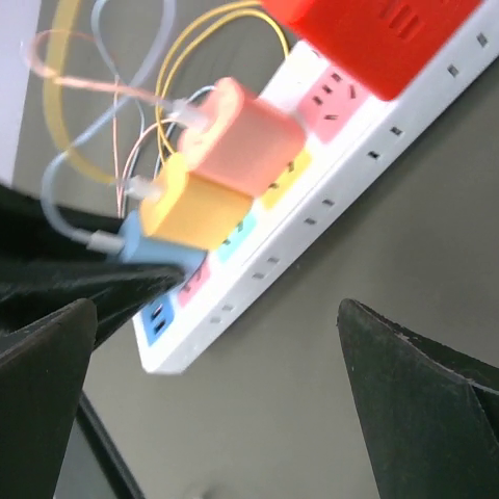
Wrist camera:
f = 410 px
Prompt: Before I do anything, I need to know how wide the pink adapter at (x=251, y=140) is. (in centimeters) Answer in JSON.
Response: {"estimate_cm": 4.1}

Prompt: Along the viewing direction, how far away is the pink adapter at (x=251, y=140) (centimeters)? Answer in JSON.
Response: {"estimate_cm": 17.8}

Prompt: So which is further, the red cube adapter at (x=383, y=41) or the white power strip? Answer in JSON.
Response: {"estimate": "white power strip"}

